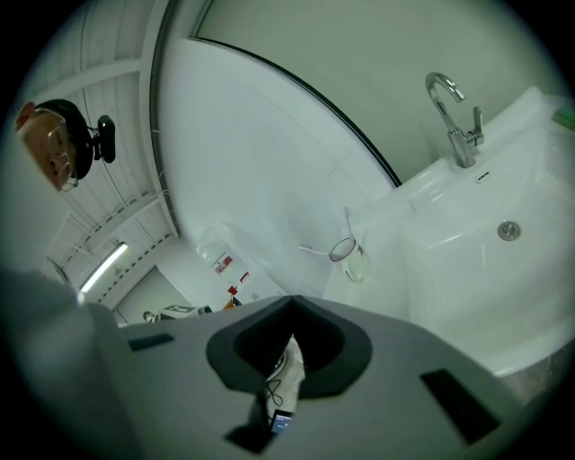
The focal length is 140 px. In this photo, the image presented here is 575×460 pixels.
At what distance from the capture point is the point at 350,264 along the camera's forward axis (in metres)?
0.283

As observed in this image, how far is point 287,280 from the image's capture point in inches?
49.79

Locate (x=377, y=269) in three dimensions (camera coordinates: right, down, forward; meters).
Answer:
(0.218, 0.102, 0.296)

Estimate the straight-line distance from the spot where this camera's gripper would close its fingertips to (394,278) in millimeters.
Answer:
279

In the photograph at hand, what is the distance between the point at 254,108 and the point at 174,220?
332.7cm

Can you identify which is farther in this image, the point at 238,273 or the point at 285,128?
the point at 238,273

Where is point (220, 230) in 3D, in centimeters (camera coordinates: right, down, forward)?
(-68.5, 1.5, 125.3)

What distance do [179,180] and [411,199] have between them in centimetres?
198.8

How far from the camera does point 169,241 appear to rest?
293.4 cm

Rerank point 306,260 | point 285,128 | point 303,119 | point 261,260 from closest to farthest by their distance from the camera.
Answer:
point 303,119
point 285,128
point 306,260
point 261,260

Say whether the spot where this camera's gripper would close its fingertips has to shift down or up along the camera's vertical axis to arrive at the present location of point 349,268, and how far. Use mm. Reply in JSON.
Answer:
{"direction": "down", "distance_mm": 34}

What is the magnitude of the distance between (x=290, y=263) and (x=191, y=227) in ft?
6.793

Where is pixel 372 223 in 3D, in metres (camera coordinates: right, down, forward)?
(0.301, -0.021, 0.453)

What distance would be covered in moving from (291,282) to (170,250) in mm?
3573

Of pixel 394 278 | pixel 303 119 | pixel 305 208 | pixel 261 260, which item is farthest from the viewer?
pixel 261 260

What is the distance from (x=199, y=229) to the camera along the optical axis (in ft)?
6.177

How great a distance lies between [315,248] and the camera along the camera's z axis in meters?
0.773

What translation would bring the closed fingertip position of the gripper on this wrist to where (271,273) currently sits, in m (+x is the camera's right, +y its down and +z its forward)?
(-0.179, 0.403, 1.233)

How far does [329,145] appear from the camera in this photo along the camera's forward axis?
0.424 meters

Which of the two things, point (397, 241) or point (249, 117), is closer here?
point (397, 241)

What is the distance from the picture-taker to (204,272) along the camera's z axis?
3037mm

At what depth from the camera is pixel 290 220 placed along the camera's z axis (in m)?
0.746

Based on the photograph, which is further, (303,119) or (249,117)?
(249,117)

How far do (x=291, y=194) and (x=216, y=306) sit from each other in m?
3.610

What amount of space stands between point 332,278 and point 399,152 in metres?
0.552

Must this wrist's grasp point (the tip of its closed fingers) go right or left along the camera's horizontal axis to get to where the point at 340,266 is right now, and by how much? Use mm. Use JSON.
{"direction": "right", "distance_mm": 124}

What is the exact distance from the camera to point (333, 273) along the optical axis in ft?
1.305
